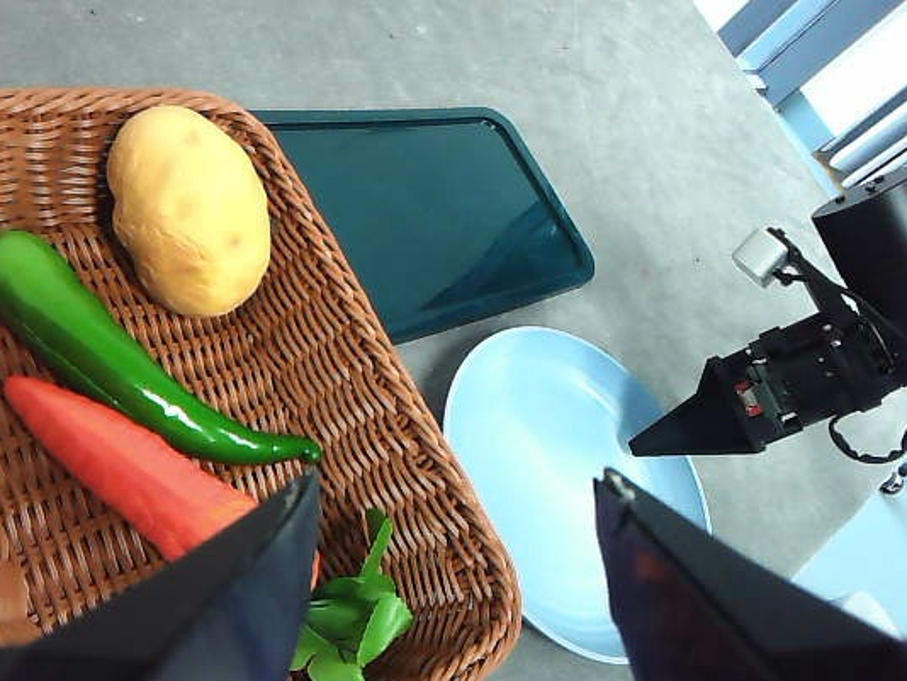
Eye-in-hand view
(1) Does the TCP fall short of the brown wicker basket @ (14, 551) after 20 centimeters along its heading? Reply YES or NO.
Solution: NO
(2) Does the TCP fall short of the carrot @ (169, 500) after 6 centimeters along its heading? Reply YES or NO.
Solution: YES
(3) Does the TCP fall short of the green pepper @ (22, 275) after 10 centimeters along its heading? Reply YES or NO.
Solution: YES
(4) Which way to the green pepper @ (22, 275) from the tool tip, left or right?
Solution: left
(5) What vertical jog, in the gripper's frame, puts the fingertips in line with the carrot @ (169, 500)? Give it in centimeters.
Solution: down by 8.4 centimeters
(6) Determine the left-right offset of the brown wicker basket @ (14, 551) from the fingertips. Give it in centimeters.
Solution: left by 15.9 centimeters
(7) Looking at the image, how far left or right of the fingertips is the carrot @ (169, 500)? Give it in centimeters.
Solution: left by 10.7 centimeters
